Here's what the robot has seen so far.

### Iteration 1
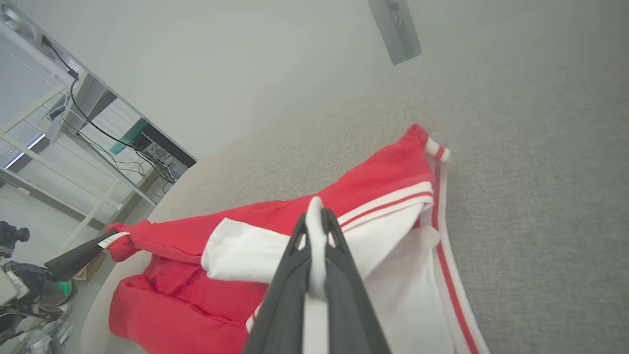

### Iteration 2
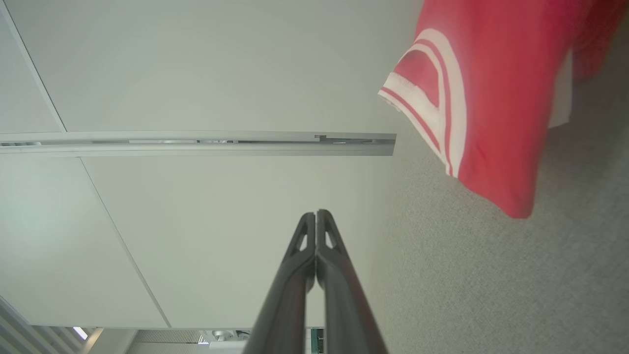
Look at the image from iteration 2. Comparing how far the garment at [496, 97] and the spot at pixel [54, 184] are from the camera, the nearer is the garment at [496, 97].
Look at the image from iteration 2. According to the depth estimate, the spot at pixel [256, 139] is 729 mm from the camera.
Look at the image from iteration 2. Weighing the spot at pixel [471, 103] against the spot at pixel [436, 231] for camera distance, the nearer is the spot at pixel [471, 103].
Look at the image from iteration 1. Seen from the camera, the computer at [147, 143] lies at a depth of 1450 mm.
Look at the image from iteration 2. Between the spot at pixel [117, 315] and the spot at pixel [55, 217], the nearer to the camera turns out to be the spot at pixel [55, 217].
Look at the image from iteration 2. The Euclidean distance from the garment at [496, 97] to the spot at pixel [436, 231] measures 159 mm.
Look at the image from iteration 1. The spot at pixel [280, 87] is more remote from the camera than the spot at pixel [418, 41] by 193 mm.
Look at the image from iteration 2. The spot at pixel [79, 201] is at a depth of 779 mm.
